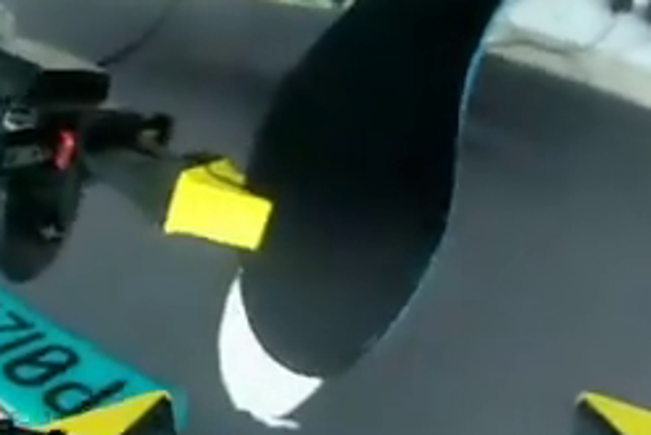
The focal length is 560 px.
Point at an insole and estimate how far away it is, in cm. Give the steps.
Position in the image: (357, 141)
Edges: (279, 90), (457, 149)
Size in the image = sqrt((457 - 279)^2 + (149 - 90)^2) = 188 px
Real size: about 7.8 cm
Distance = focal length * real size / size in the image = 560 * 7.8 / 188 = 23.2 cm
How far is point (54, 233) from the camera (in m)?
0.25
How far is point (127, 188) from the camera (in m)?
0.22
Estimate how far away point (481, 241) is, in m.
0.47
